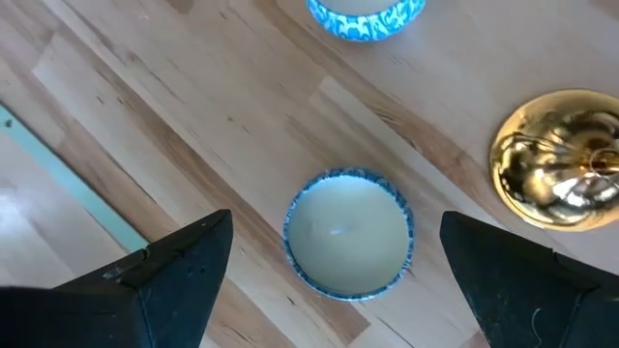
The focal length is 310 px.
the patterned cup at <349, 231> left/right from fingers (millimetres; count right as positive) = 7
the gold holder at <555, 146> lateral displacement (millimetres; use signs: + is right) = 99
axial distance tip to the gold holder at <555, 146> (millimetres) = 40
